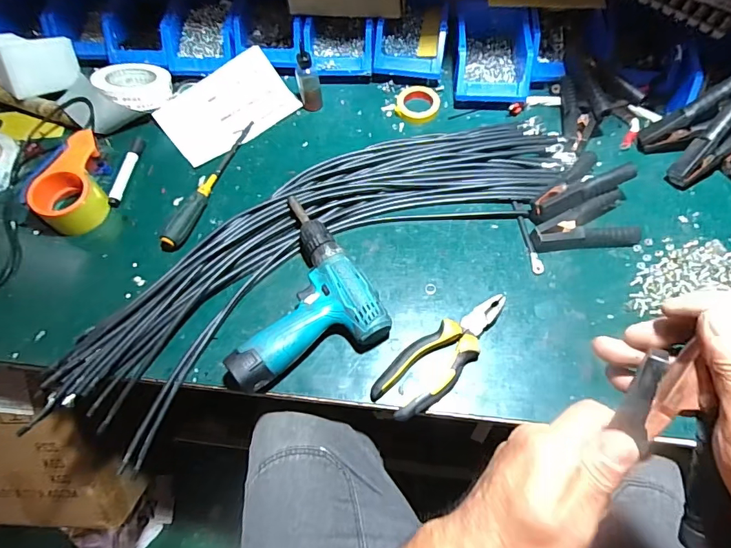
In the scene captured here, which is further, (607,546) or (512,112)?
(512,112)

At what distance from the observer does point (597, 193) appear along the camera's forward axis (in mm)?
609

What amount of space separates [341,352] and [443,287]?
0.161 m

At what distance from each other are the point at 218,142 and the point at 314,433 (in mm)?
488

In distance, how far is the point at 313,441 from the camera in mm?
545

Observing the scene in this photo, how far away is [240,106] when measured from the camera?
0.768 meters

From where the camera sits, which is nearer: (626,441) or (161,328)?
(626,441)

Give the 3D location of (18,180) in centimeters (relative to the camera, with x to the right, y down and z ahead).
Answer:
(-55.7, -15.0, 71.8)

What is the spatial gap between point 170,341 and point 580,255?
1.823 feet

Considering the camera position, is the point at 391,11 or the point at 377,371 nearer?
the point at 377,371

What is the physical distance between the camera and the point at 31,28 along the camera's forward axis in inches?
33.05

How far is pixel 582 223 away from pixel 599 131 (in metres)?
0.201

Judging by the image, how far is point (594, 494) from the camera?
0.843ft

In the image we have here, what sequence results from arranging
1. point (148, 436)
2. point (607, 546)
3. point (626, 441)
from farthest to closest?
point (148, 436), point (607, 546), point (626, 441)

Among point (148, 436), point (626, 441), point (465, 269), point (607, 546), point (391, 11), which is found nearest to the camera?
point (626, 441)

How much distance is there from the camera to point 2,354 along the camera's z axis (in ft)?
2.120

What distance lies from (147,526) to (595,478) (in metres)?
1.192

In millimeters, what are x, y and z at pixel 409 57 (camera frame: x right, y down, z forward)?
(73, -361, 748)

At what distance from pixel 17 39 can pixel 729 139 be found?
1124 mm

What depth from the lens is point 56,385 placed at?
21.31 inches

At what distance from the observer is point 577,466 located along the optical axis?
10.40 inches

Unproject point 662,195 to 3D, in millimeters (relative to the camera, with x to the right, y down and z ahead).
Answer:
(432, -114, 650)

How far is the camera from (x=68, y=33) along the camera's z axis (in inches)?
32.12
